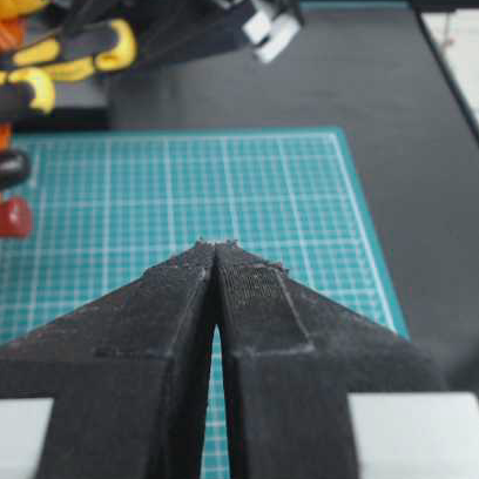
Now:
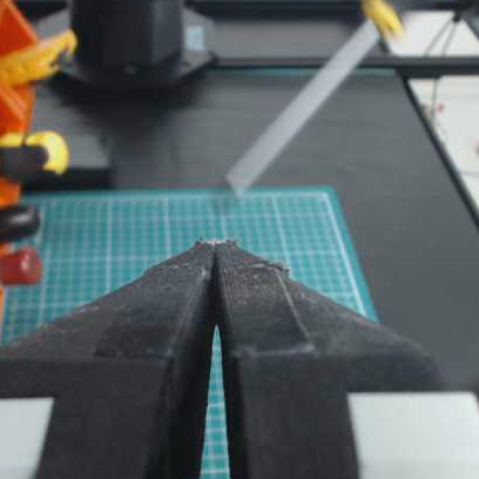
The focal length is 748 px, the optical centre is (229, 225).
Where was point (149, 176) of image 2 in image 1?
[149, 116]
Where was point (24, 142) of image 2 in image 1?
[7, 81]
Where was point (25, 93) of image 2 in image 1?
[14, 27]
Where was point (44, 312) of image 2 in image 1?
[39, 260]
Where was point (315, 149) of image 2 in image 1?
[323, 87]
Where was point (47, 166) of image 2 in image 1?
[33, 106]
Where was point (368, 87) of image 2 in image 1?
[379, 21]
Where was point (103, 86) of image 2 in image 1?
[100, 19]
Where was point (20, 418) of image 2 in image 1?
on the gripper
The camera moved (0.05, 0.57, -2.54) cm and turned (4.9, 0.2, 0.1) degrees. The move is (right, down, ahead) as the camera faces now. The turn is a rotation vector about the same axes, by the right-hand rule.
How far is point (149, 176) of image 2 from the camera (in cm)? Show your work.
Match in image 1: (149, 116)
Lens distortion: small
Without the rotation = (149, 116) rotated by (-4.9, -0.2, -0.1) degrees = (147, 181)
Shift in y = 181 − 176 = 5 px, too small to triangulate
Estimated depth ≈ 67.7 cm
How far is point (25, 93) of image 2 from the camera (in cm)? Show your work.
Match in image 1: (14, 27)
Lens distortion: small
Without the rotation = (14, 27) rotated by (-4.9, -0.2, -0.1) degrees = (15, 94)
Shift in x = 15 − 25 = -10 px
Pixels from centre = 15 − 229 = -214 px
Depth = (focal length × move right − pixels from centre × move ahead) / shift = (748 × 0.05 − (-214) × (-2.54)) / (-10) = (37.4 − 543.56) / (-10) = -506.16 / (-10) = 50.6 cm
